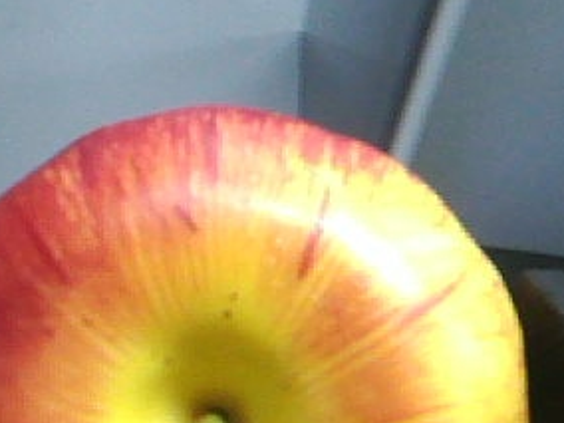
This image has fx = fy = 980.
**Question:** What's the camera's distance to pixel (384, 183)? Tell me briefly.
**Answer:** The camera is 0.111 m from pixel (384, 183).

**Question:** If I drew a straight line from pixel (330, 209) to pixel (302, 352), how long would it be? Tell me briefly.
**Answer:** Close to 0.015 m.

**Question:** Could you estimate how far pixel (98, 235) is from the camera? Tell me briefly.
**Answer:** 0.103 m, roughly.

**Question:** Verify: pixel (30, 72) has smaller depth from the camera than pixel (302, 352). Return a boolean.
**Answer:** False

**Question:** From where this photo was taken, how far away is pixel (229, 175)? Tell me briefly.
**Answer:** Somewhere near 0.105 m.

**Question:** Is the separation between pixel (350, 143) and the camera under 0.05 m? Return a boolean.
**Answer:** False

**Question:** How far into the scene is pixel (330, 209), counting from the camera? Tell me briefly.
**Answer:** It's about 0.106 m away.

